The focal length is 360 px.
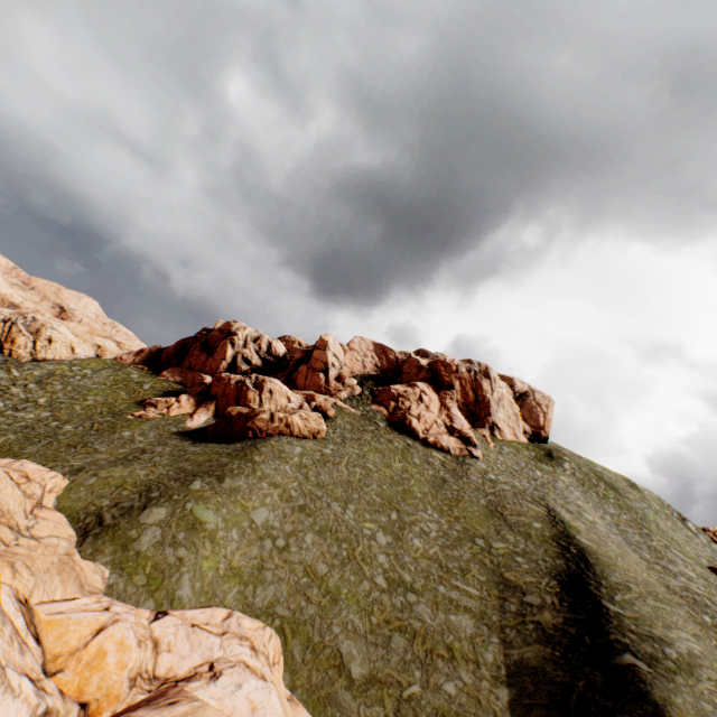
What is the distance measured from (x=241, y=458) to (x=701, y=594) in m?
42.7

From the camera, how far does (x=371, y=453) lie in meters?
37.3

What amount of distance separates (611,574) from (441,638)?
1395 cm

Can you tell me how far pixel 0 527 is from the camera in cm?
1503

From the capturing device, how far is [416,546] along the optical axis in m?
26.6

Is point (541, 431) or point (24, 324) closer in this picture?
point (24, 324)

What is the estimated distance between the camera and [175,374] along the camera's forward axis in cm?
5006

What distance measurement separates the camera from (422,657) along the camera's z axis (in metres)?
18.0

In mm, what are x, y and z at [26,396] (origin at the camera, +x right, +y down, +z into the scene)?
(-33559, 3792, 36219)

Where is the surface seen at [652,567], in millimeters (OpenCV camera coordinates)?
(28224, 20052, 34406)

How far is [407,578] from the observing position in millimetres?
23188

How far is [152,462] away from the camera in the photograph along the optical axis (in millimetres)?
26453

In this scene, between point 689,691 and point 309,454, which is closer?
point 689,691

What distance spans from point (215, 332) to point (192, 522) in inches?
1520

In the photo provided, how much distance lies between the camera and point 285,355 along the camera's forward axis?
60.2 metres

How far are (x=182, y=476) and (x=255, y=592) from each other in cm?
981

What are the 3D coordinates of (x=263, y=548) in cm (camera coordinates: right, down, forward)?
(-573, 1149, 2169)

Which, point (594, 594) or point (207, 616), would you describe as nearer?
point (207, 616)

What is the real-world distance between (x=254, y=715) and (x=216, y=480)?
16140 mm

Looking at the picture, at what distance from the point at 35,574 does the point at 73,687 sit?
13.4 ft

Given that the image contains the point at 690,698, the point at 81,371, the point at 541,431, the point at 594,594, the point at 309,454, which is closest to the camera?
the point at 690,698

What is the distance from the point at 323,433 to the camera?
37094mm

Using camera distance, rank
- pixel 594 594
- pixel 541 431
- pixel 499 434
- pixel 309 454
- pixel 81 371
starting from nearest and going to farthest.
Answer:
pixel 594 594 → pixel 309 454 → pixel 81 371 → pixel 499 434 → pixel 541 431
